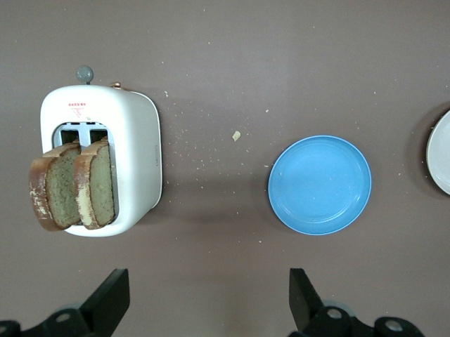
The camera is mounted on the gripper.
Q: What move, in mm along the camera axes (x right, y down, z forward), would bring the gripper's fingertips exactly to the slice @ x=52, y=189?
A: (-201, -41, 163)
